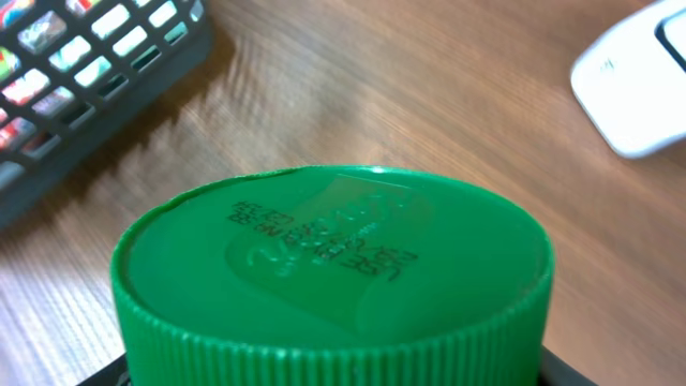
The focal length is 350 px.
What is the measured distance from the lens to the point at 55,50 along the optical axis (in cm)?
23.7

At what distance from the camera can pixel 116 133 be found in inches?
13.37

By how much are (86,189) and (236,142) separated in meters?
0.15

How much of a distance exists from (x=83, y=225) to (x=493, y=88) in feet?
1.31

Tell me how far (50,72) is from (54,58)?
0.01 meters

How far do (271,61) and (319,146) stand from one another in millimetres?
109

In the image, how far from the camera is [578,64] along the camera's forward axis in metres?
0.32

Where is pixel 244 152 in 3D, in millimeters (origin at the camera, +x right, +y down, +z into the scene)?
(-92, -38, 323)

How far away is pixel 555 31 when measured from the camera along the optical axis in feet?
1.11

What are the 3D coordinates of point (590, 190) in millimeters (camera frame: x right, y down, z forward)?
(206, -3, 288)

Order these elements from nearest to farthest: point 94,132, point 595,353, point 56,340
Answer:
1. point 595,353
2. point 56,340
3. point 94,132

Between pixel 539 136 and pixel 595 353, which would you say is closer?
pixel 595 353

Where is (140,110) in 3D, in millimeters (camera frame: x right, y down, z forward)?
(-202, -83, 344)

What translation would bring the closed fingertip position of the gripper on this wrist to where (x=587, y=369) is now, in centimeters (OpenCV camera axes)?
(17.7, 9.3, 15.3)

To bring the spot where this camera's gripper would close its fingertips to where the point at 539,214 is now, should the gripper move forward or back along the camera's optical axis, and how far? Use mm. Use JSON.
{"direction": "forward", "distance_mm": 190}

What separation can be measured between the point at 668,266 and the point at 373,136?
0.25m

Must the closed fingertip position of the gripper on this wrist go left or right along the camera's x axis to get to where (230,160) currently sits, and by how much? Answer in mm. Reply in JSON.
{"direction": "left", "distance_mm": 103}

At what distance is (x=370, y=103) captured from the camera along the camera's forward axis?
1.078 ft

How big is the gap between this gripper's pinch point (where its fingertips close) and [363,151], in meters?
0.23

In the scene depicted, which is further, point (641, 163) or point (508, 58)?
point (508, 58)

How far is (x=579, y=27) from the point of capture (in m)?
0.34

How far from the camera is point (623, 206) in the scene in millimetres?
281

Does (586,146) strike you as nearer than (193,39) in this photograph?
Yes

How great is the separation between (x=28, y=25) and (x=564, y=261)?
0.41 m

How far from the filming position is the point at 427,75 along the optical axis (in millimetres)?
333

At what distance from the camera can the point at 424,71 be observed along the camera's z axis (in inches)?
13.20

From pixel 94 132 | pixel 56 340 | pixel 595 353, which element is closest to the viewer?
pixel 595 353
